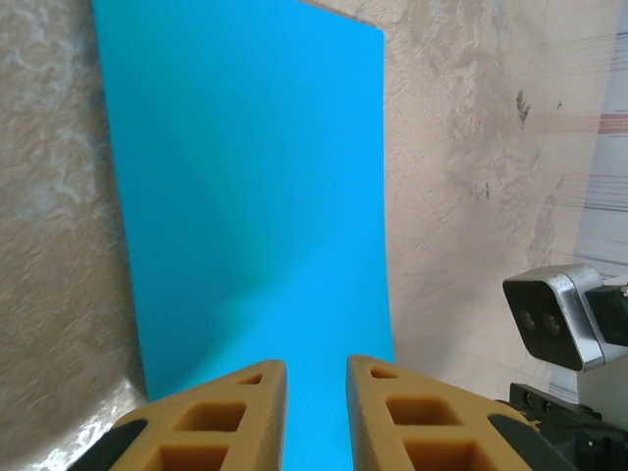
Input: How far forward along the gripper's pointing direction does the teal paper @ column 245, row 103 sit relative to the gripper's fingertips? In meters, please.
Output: 0.038
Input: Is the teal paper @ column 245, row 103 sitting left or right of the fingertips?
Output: left
